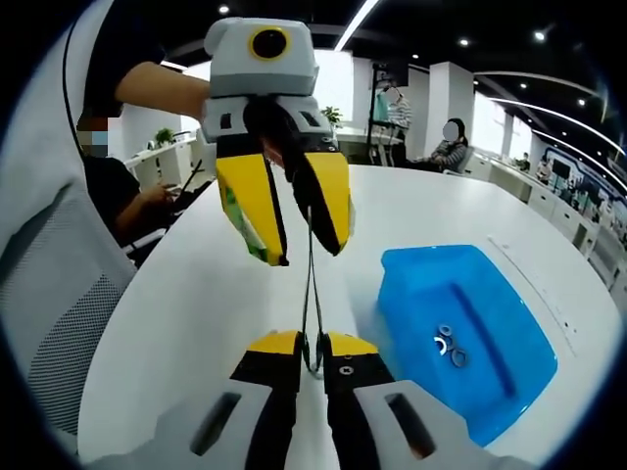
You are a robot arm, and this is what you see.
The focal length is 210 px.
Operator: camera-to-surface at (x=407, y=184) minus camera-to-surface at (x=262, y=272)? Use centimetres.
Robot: approximately 27.9 centimeters
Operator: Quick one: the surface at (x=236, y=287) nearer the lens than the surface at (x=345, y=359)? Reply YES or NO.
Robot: NO
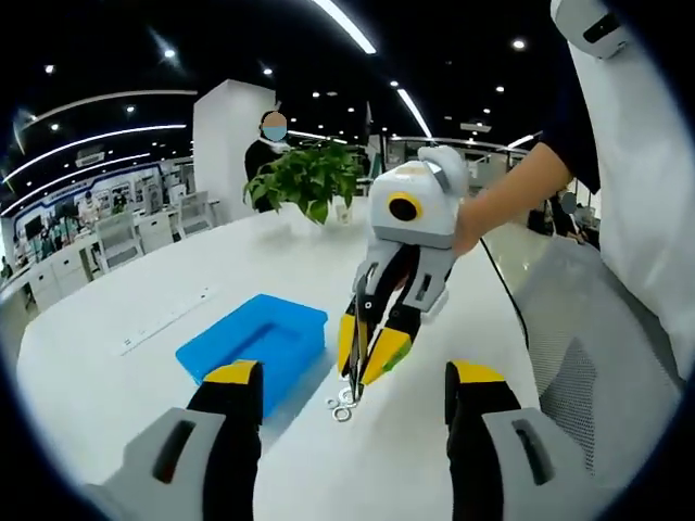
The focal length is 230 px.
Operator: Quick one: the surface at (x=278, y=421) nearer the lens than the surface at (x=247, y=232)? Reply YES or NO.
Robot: YES
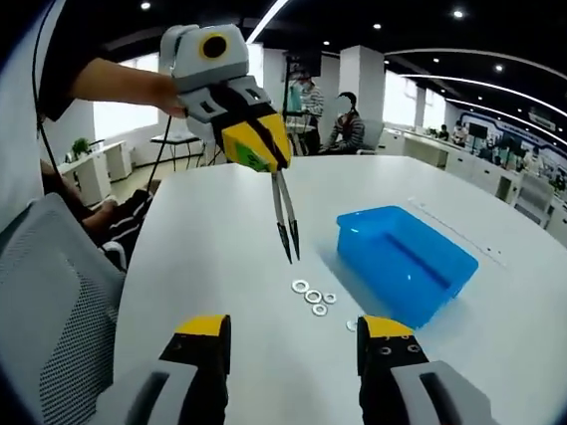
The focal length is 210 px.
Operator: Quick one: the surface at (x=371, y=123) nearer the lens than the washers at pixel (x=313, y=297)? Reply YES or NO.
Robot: NO
